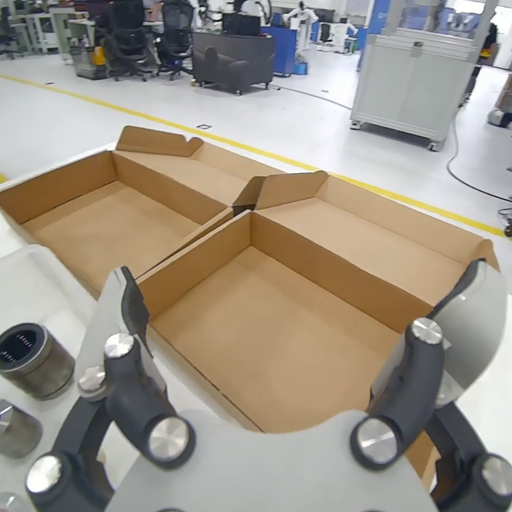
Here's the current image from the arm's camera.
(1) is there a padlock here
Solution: No.
